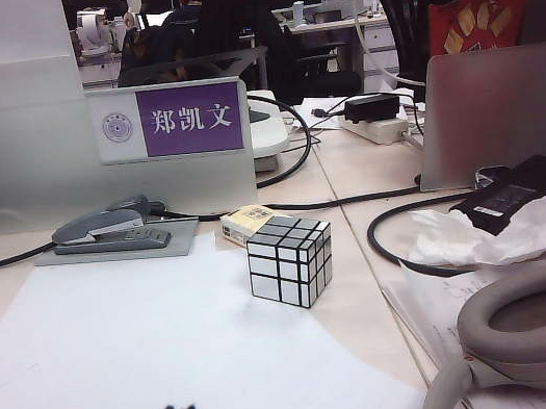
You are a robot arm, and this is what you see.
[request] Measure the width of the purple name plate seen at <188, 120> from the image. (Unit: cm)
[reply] ~7.8 cm
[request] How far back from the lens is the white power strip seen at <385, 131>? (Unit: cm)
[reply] ~78.6 cm
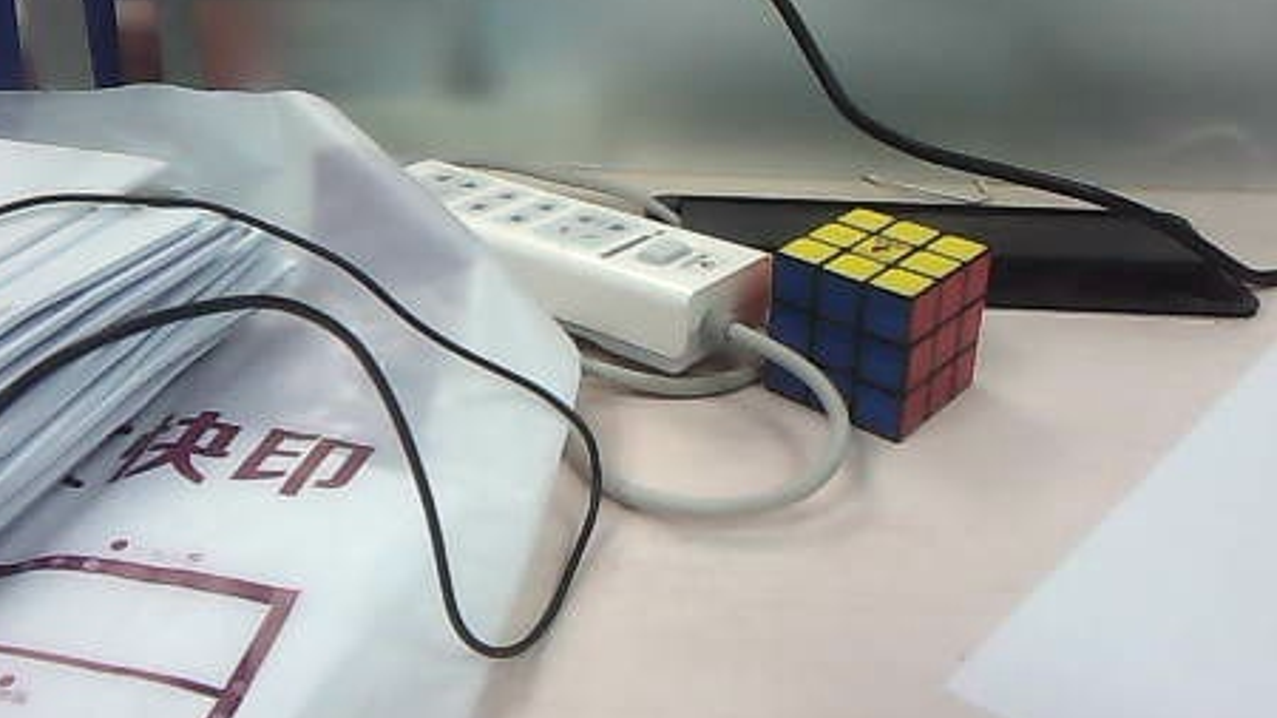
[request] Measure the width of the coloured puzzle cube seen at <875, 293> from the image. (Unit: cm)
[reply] ~7.8 cm
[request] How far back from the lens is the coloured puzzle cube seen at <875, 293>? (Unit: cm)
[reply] ~43.7 cm
